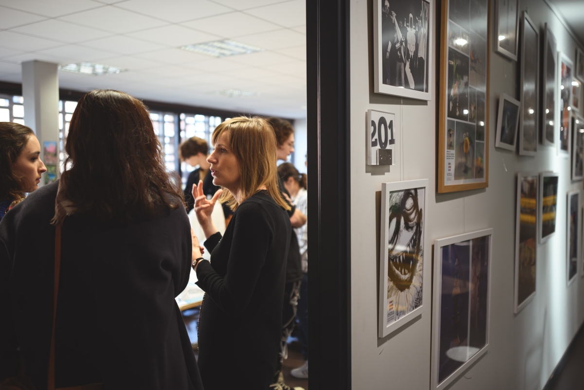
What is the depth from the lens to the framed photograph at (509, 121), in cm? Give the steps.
Edge pixels: (510, 96), (504, 148)
Real span across the view: about 26.4 cm
Span in pixels = sqrt((510 - 504)^2 + (148 - 96)^2) = 52 px
Focal length: about 470 px
Depth = focal length * real span / span in pixels = 470 * 26.4 / 52 = 238.6 cm
